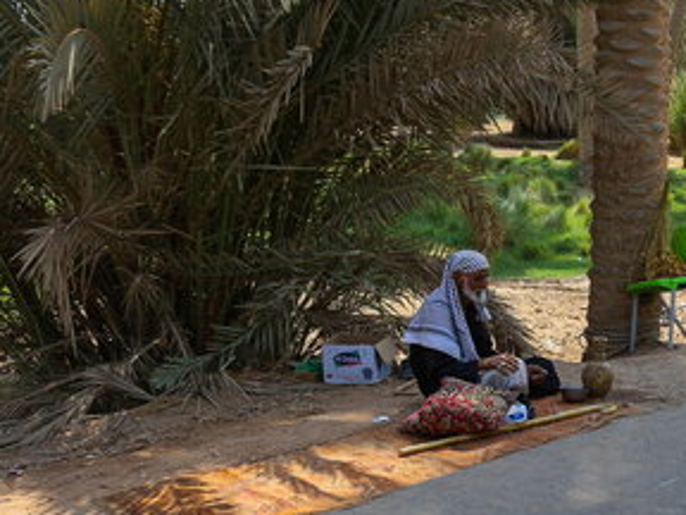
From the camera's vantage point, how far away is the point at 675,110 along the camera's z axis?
3274 centimetres

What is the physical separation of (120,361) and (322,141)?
200 cm

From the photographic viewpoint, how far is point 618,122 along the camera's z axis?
9.08 m

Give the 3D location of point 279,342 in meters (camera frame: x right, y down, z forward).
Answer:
(-0.42, 0.57, 8.90)

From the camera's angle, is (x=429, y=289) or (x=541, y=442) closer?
(x=541, y=442)

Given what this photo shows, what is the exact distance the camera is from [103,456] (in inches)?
276

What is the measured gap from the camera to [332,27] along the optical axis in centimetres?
888

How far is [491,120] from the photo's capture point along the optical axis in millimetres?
9326

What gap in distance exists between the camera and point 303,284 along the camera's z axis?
9037 millimetres

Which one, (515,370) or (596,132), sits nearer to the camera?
(515,370)

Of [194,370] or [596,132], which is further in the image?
[596,132]

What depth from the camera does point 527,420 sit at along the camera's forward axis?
6774 millimetres

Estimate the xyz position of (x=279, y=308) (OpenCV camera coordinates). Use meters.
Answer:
(-0.42, 0.34, 8.84)

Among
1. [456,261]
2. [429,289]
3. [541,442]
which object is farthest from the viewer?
[429,289]

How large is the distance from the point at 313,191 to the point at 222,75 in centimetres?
133

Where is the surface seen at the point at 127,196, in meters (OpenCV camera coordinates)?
(-1.31, -0.37, 8.17)

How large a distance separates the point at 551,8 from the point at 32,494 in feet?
17.2

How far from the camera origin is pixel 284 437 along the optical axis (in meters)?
6.94

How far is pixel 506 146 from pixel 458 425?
93.1 feet

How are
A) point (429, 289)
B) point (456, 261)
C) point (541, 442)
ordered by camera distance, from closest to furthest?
point (541, 442) < point (456, 261) < point (429, 289)

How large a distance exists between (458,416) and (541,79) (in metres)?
2.76

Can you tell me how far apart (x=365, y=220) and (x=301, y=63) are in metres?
1.83

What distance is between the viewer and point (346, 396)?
8092 millimetres
